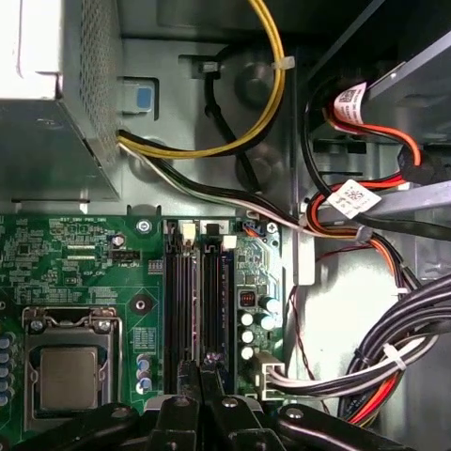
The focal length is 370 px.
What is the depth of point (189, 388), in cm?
12.1
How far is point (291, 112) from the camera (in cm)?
22.7
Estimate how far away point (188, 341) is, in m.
0.20
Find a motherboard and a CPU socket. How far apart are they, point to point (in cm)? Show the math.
Motherboard: pixel (21, 321), depth ≈ 20.0 cm
CPU socket: pixel (73, 345), depth ≈ 19.8 cm
Difference across the image ≈ 3.1 cm
Depth difference = 20.0 − 19.8 = 0.2 cm
Distance = √(difference across the image² + depth difference²) = √(3.1² + 0.2²) = 3.1 cm
